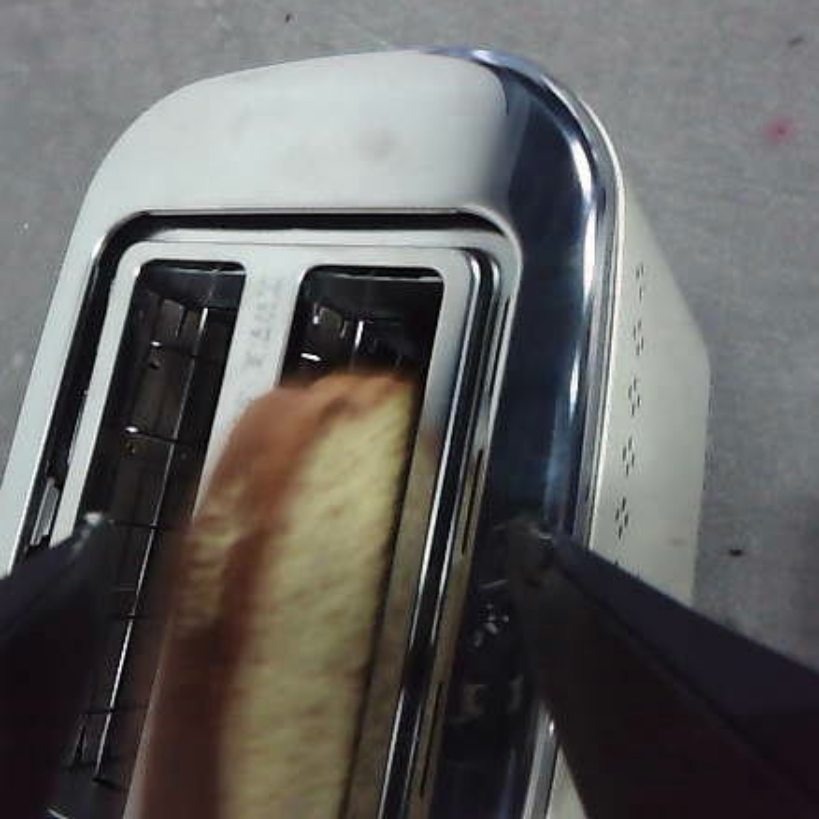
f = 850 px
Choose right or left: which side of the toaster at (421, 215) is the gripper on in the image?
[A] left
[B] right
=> A
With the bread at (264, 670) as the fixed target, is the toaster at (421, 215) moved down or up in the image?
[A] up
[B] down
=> B
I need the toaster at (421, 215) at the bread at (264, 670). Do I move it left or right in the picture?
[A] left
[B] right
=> A
